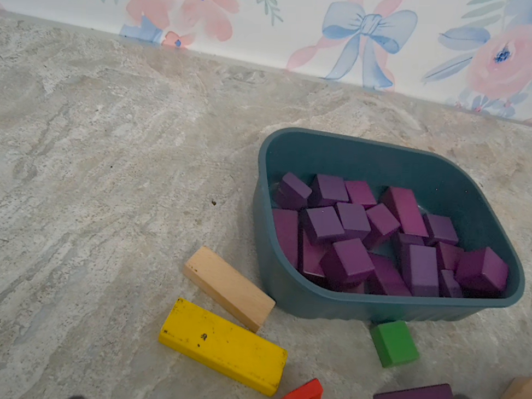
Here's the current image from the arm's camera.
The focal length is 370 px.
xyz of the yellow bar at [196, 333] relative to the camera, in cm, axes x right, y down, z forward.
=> -5.2, 8.8, 25.9
